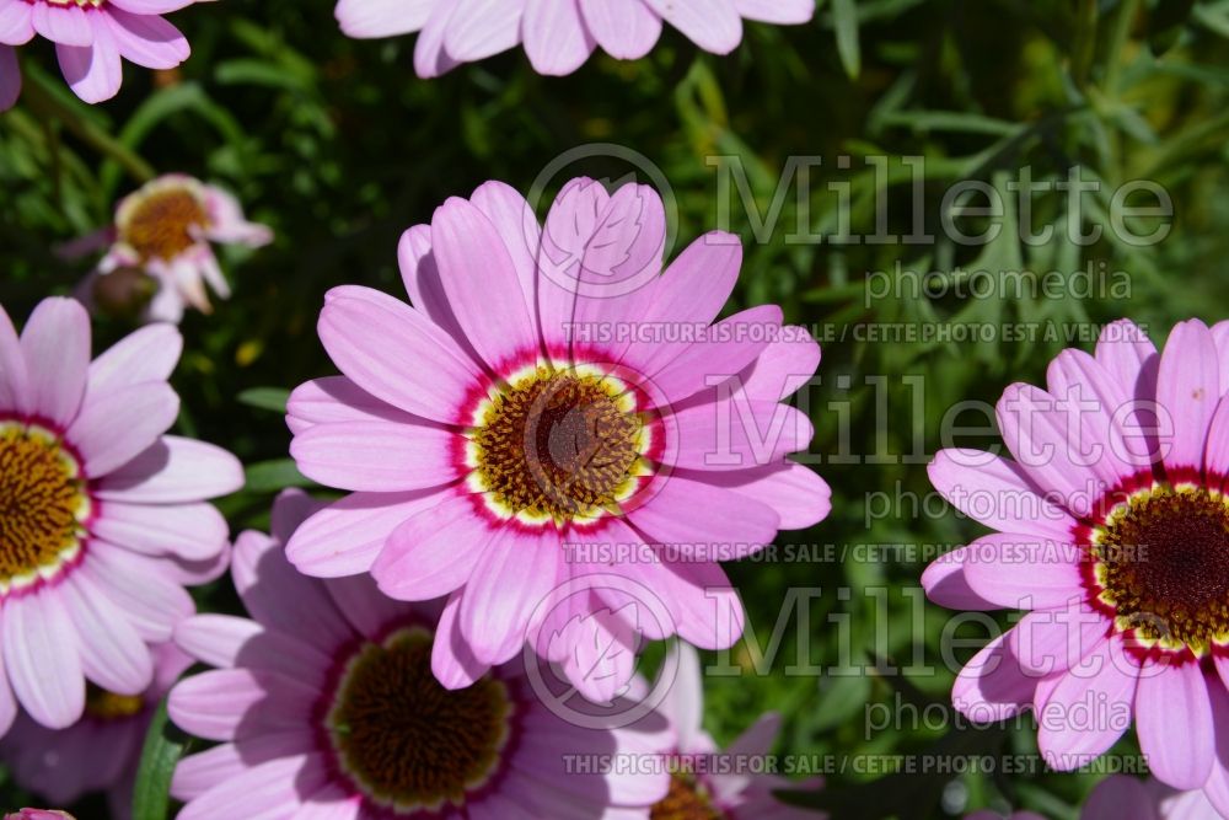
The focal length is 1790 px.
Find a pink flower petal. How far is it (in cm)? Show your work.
Pixel: (482, 284)
Endpoints: (447, 201), (515, 364)
Apparent size = √((515 − 447)² + (364 − 201)²) = 177 px
Real size ≈ 2.2 cm
Distance from the camera = focal length × real size ÷ apparent size = 1790 × 2.2 ÷ 177 = 22.2 cm
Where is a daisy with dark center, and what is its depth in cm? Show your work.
Pixel: (556, 430)
Endpoints: (294, 445), (806, 419)
Apparent size = √((806 − 294)² + (445 − 419)²) = 513 px
Real size ≈ 6.4 cm
Distance from the camera = focal length × real size ÷ apparent size = 1790 × 6.4 ÷ 513 = 22.3 cm
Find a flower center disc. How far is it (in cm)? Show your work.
Pixel: (416, 727)
Endpoints: (342, 682), (492, 773)
Apparent size = √((492 − 342)² + (773 − 682)²) = 175 px
Real size ≈ 2.4 cm
Distance from the camera = focal length × real size ÷ apparent size = 1790 × 2.4 ÷ 175 = 24.5 cm
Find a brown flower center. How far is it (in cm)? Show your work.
Pixel: (558, 446)
Endpoints: (477, 462), (643, 428)
Apparent size = √((643 − 477)² + (462 − 428)²) = 169 px
Real size ≈ 2.2 cm
Distance from the camera = focal length × real size ÷ apparent size = 1790 × 2.2 ÷ 169 = 23.3 cm
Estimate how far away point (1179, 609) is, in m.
0.224
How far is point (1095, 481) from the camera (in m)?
0.223
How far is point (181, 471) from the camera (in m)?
0.241
